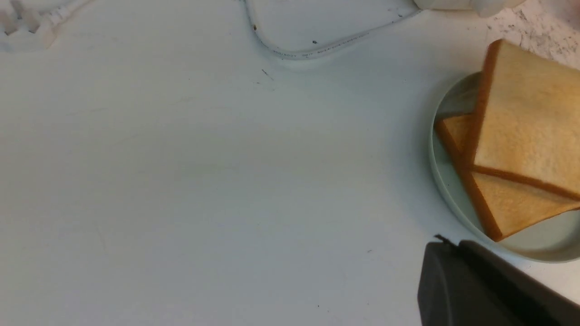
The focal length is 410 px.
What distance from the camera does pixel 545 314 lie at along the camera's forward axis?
0.276ft

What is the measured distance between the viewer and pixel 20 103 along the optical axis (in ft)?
1.037

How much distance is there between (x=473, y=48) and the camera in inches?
17.13

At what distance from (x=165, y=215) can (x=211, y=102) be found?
10.4cm

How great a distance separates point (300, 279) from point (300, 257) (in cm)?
1.6

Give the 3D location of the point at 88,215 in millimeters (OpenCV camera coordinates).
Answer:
(-147, 34, 297)

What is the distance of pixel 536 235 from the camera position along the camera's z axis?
363 millimetres

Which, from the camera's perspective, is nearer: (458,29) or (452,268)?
(452,268)

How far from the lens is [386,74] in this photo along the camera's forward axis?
398 mm

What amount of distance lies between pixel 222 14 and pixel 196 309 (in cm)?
26.0

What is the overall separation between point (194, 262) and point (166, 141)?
0.099 metres

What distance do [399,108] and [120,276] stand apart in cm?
27.6

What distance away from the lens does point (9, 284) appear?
0.272 m

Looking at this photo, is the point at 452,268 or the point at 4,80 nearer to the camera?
the point at 452,268

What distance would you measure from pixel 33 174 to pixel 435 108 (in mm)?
332

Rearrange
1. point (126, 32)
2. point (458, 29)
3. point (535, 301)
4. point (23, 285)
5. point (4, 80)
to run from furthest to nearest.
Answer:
point (458, 29)
point (126, 32)
point (4, 80)
point (23, 285)
point (535, 301)

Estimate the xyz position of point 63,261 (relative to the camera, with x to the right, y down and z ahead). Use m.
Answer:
(-0.158, 0.064, 0.283)

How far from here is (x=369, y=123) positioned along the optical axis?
0.373 metres

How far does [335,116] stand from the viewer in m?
0.369

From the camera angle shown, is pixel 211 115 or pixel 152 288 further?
pixel 211 115

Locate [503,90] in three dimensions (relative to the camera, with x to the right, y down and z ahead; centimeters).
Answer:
(19.1, -7.0, 37.2)

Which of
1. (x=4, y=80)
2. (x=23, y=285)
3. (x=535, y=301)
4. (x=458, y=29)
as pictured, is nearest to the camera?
(x=535, y=301)

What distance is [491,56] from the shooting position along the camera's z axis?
1.250 feet
